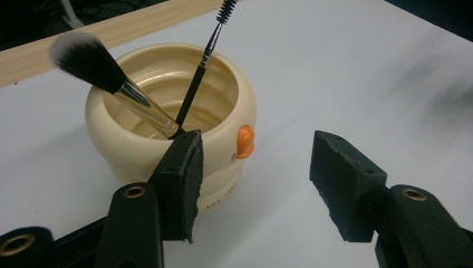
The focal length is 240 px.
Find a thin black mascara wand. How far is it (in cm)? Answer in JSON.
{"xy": [203, 55], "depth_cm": 16.0}
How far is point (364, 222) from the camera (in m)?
0.074
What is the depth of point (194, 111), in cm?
22.1
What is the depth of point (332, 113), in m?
0.289
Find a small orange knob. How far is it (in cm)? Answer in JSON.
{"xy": [245, 143], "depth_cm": 13.7}
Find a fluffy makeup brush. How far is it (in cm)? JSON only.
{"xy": [89, 59], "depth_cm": 11.8}
